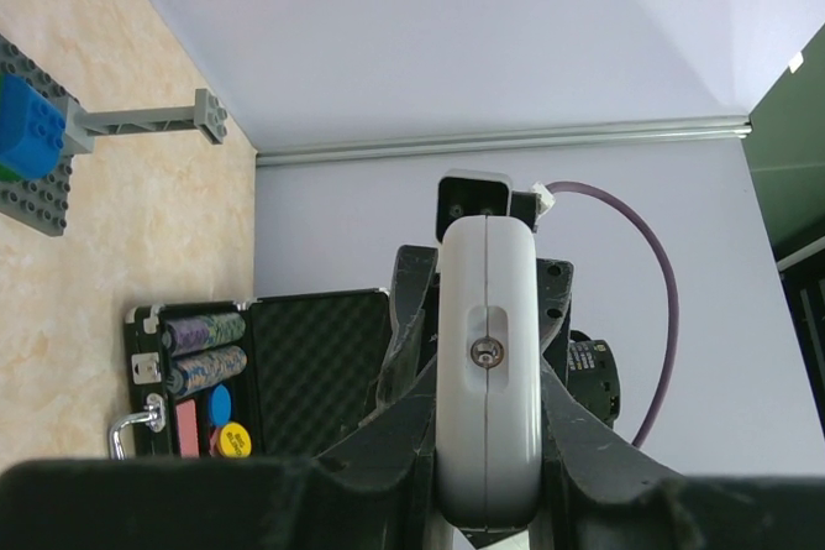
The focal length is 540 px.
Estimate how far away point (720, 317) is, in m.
0.954
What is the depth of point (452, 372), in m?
0.088
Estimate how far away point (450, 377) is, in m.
0.088
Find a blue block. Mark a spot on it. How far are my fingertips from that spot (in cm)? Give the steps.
Where the fingertips would meet: at (489, 366), depth ≈ 14.9 cm
Blue block: at (31, 122), depth ≈ 35.8 cm
Ahead = object depth - fingertip depth = 35.8 - 14.9 = 20.9 cm
Right of the fingertips ≈ -31.1 cm
Down from the fingertips ≈ -13.7 cm
Total distance = √(ahead² + right² + down²) = √(20.9² + (-31.1)² + (-13.7)²) = 39.9 cm
